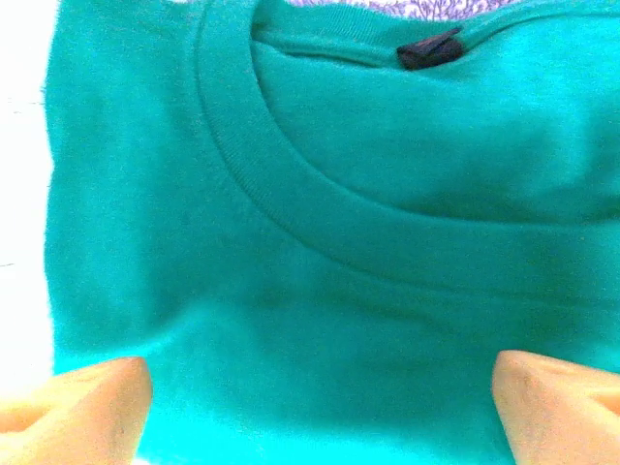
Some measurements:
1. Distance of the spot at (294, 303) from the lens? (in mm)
123mm
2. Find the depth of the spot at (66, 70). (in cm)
14.1cm
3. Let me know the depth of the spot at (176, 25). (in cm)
13.8cm
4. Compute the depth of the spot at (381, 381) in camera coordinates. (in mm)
117mm
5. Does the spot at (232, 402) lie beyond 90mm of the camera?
Yes
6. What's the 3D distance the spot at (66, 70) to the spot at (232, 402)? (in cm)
13.6cm
